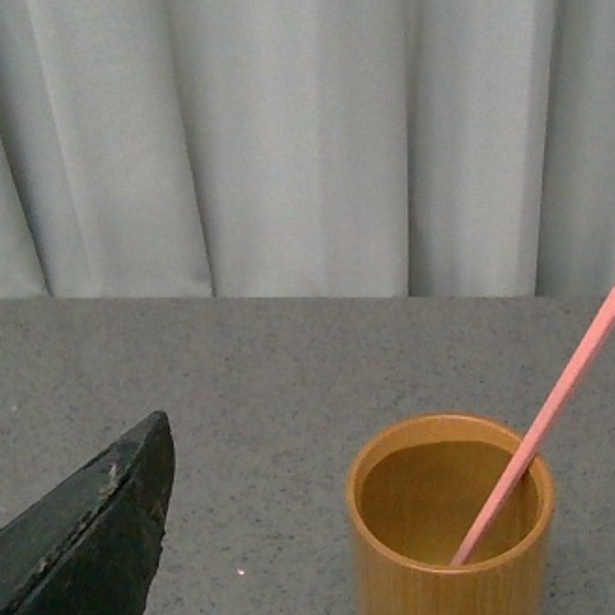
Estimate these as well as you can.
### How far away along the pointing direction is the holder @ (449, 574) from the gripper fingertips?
9.7 cm from the fingertips.

